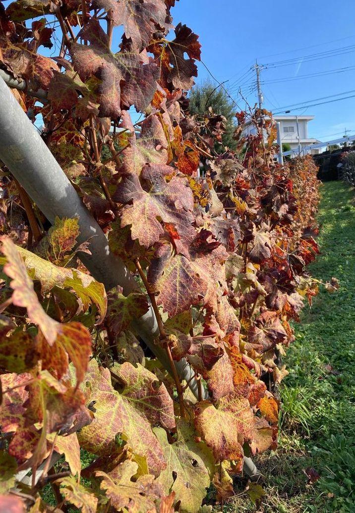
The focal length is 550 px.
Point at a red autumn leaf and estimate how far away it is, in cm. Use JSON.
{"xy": [113, 72], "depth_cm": 78.1}
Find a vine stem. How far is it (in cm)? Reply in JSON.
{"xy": [163, 337], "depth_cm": 89.5}
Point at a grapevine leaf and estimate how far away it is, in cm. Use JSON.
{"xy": [117, 422], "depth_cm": 76.3}
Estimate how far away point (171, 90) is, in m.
1.017
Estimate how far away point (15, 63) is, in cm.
82.9
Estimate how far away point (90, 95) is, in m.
0.797
